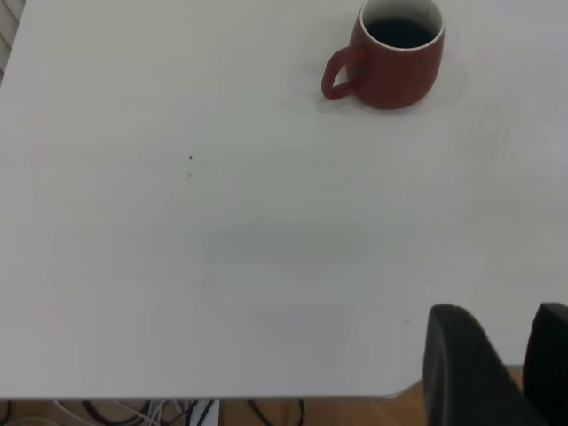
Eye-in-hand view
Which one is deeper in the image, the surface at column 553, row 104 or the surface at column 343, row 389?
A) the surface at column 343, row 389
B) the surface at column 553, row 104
B
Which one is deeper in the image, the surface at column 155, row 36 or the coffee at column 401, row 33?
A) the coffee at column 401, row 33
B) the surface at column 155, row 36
B
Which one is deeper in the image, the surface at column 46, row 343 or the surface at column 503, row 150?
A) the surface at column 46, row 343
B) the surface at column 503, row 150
B
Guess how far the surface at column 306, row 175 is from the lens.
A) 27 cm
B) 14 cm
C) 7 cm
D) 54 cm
D
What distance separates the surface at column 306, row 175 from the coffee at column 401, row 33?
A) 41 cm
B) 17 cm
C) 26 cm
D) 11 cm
B
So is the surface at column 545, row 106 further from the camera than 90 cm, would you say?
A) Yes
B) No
B
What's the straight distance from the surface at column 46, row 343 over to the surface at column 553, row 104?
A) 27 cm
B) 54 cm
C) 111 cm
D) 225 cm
B
